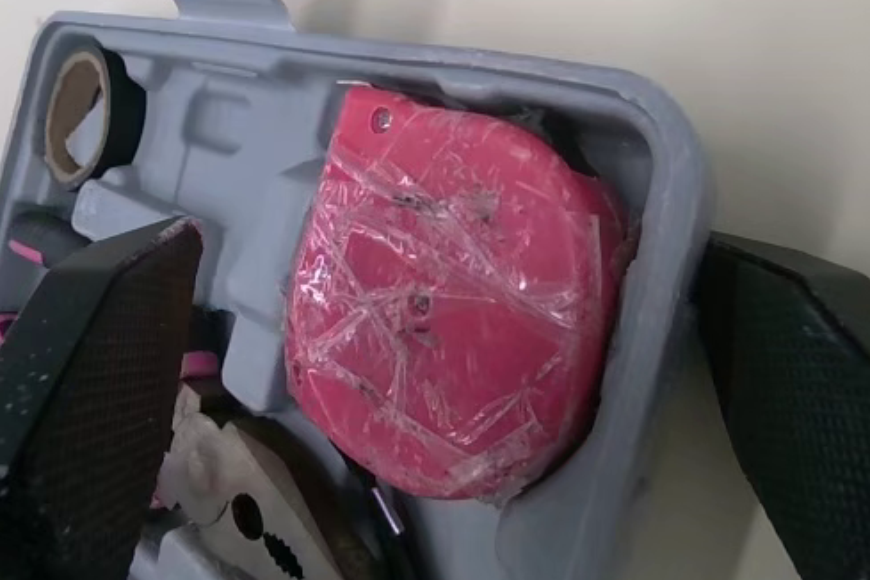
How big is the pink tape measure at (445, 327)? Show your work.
Real span ≈ 5.5 cm
Edge pixels: (404, 490), (498, 118)
Span in pixels = √((498 − 404)² + (490 − 118)²) = 384 px
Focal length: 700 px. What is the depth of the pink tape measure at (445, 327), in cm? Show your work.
Depth = focal length × real span / span in pixels = 700 × 5.5 / 384 = 10.0 cm
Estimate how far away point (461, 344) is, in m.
0.097
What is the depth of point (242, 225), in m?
0.153
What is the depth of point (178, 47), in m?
0.163
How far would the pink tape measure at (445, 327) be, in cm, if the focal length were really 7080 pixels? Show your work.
Depth = focal length × real span / span in pixels = 7080 × 5.5 / 384 = 101.4 cm
